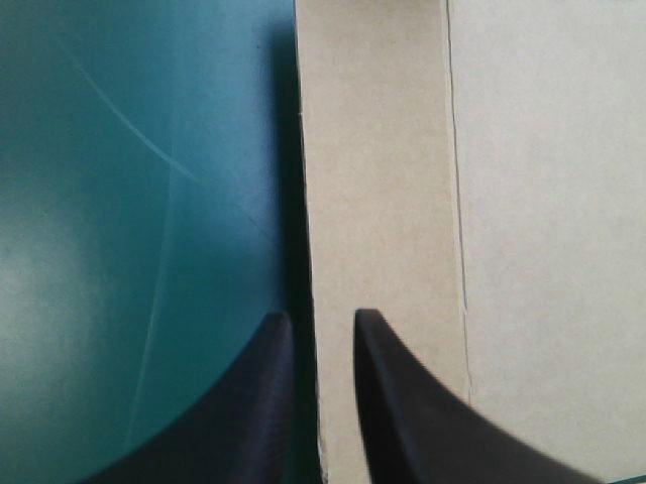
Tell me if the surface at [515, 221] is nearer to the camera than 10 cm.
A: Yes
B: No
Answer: B
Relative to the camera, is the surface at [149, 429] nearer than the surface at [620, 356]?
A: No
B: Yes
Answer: B
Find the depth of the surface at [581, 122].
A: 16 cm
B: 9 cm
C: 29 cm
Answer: C
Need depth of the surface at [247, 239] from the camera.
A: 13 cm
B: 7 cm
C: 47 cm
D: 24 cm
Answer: D
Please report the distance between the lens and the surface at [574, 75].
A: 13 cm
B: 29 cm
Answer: B
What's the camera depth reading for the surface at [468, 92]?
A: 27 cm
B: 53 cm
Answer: A
